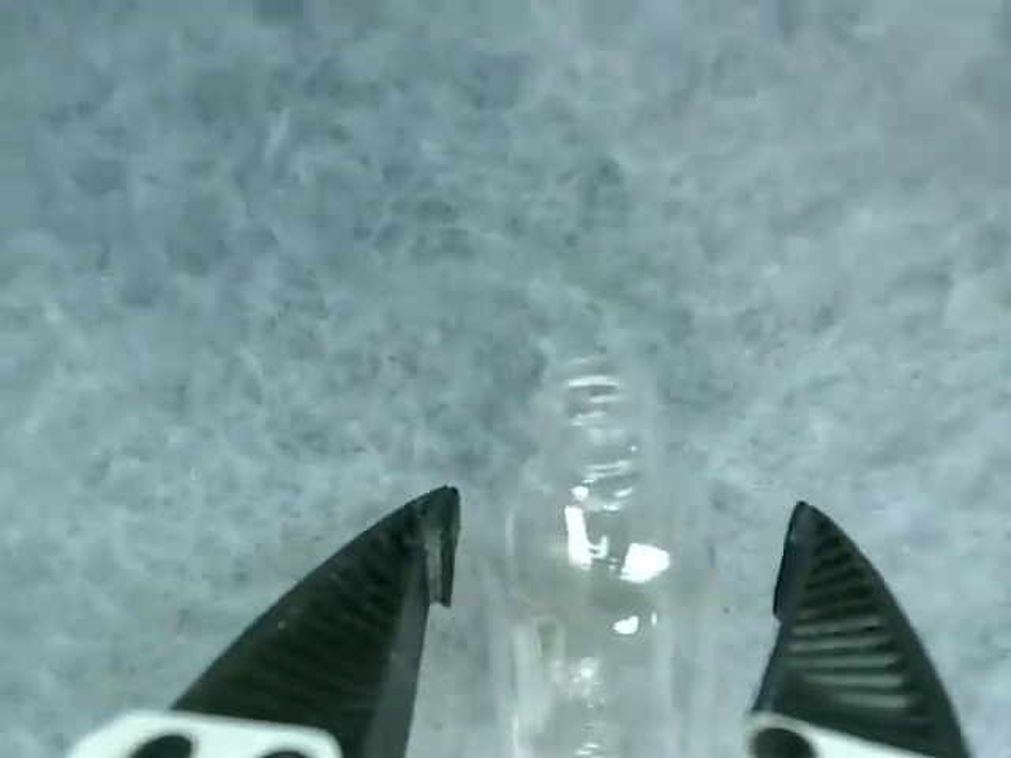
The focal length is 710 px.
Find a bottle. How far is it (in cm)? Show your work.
Position in the image: (602, 599)
Edges: (506, 553), (711, 553)
Apparent size = 711 - 506 = 205 px
True size: about 4.2 cm
Distance = focal length * true size / apparent size = 710 * 4.2 / 205 = 14.5 cm
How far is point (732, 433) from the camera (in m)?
0.134
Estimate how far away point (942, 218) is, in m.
0.118
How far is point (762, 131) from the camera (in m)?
0.114
